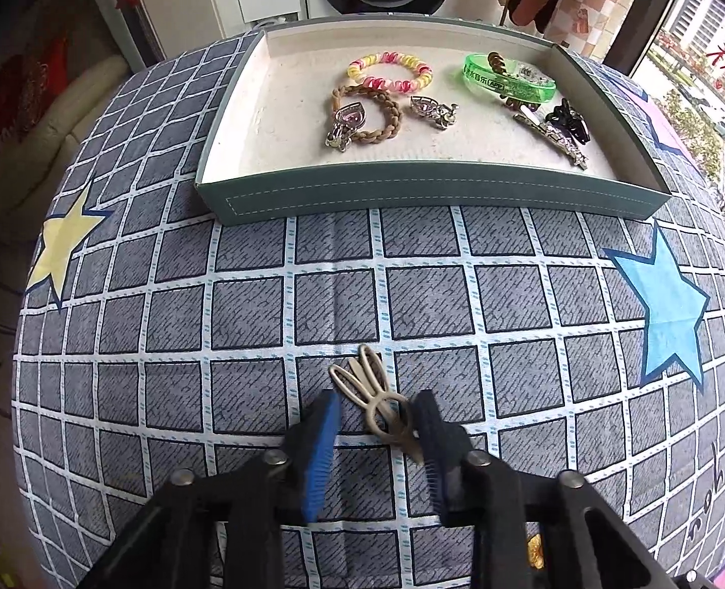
> How far away from the viewer does the teal tray near 424,196 sit?
It's roughly 148 millimetres from the lens.
> Would the beige metal hair clip near 374,403 be more than 300 millimetres from the camera in this shot? Yes or no?
No
> Which of pixel 178,288 and pixel 488,447 is the camera farther from?
Pixel 178,288 is further.
> i need the depth for pixel 321,377
I'd estimate 130 millimetres.
> What is the distance between the camera and pixel 539,245?
Depth: 150 millimetres.
> Work out whether pixel 150,305 or pixel 292,99 is the more distant one.
Pixel 292,99 is deeper.
> Between the teal tray near 424,196 and the beige metal hair clip near 374,403, what's the distance?
Best guess: 101 millimetres.
